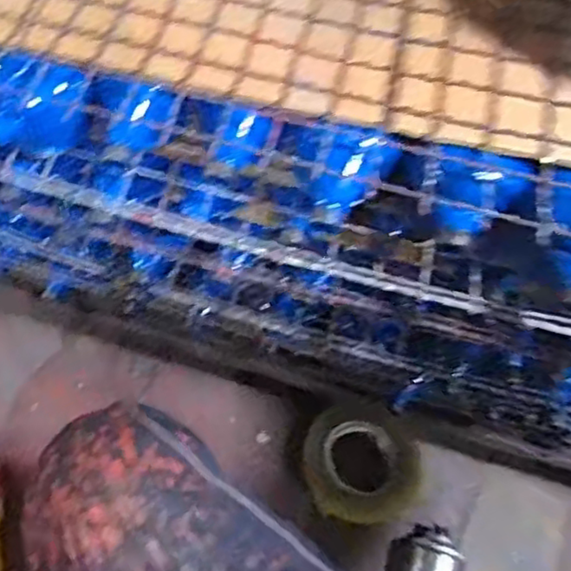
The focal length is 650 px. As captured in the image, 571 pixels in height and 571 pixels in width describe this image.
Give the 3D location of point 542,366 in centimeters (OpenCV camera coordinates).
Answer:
(22.6, 6.8, 68.3)

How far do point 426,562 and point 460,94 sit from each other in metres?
0.59

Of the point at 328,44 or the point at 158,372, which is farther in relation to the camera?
the point at 158,372

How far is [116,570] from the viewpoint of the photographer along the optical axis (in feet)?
1.49

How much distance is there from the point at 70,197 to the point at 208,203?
11.8 centimetres

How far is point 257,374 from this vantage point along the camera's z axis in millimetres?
917

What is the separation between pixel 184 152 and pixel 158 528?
0.30 m

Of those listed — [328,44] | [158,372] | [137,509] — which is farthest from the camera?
[158,372]

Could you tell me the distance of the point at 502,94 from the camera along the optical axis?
0.51 meters

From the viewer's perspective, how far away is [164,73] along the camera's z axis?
1.548ft

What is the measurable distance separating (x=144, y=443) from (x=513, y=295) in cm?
32.0

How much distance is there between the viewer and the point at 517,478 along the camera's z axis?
0.98 m

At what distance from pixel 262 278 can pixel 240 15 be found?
0.825 ft

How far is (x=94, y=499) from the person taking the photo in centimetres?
45.2

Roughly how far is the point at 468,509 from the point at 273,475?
0.818 feet

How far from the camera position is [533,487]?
977 millimetres

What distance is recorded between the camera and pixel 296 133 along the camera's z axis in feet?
1.57

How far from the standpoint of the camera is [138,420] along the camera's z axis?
0.49 metres

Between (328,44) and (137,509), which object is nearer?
(137,509)

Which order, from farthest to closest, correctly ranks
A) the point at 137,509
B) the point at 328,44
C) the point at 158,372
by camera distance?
1. the point at 158,372
2. the point at 328,44
3. the point at 137,509

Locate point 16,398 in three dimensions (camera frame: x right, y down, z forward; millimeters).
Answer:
(-392, 161, 907)

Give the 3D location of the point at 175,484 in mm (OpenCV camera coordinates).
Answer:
(-83, 138, 475)
